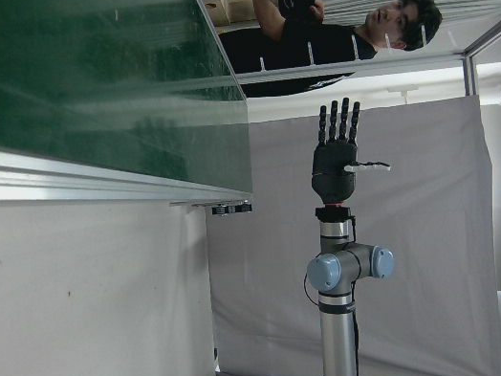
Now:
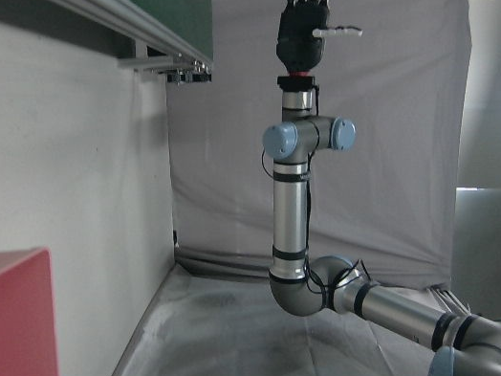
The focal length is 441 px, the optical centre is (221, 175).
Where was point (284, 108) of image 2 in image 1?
[322, 236]
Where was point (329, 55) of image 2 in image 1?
[359, 183]
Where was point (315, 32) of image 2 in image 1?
[346, 167]
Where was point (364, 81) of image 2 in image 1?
[394, 202]
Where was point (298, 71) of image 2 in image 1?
[333, 202]
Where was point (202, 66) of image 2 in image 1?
[244, 201]
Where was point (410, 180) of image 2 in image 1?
[451, 297]
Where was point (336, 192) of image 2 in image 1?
[377, 311]
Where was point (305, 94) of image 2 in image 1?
[342, 224]
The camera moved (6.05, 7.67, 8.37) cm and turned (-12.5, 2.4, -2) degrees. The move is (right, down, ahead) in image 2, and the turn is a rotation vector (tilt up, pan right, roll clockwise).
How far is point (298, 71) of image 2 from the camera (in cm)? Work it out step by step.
Same point in image 1: (333, 202)
Lens distortion: small
Corrected for the turn = (333, 202) rotated by (12.5, -2.4, 2) degrees = (315, 109)
Parallax in y = 109 - 71 = 38 px
Pixels from centre = 109 - 175 = -66 px
Depth = (focal length × move down - pixels from centre × move ahead) / parallax = (441 × 7.67 - (-66) × 8.37) / 38 = (3382.47 - (-552.42)) / 38 = 3934.89 / 38 = 103.5 cm
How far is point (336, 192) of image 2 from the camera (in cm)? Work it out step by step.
Same point in image 1: (377, 311)
Lens distortion: small
Corrected for the turn = (377, 311) rotated by (12.5, -2.4, 2) degrees = (347, 214)
Parallax in y = 214 - 192 = 22 px
Pixels from centre = 214 - 175 = 39 px
Depth = (focal length × move down - pixels from centre × move ahead) / parallax = (441 × 7.67 - 39 × 8.37) / 22 = (3382.47 - 326.43) / 22 = 3056.04 / 22 = 138.9 cm
